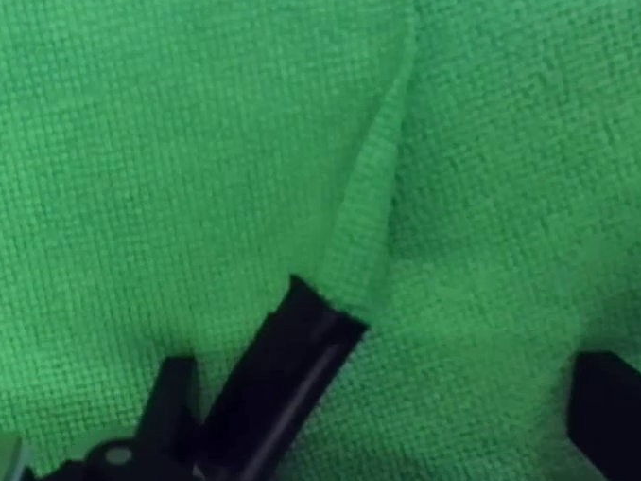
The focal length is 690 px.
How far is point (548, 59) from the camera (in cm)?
14.5
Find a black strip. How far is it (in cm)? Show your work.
Position in the image: (283, 387)
Edge pixels: (236, 366), (309, 414)
Size in the image = sqrt((309 - 236)^2 + (414 - 366)^2) = 87 px
Real size: about 1.7 cm
Distance from the camera = focal length * real size / size in the image = 690 * 1.7 / 87 = 13.5 cm
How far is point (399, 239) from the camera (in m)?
0.149
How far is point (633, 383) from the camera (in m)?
0.134
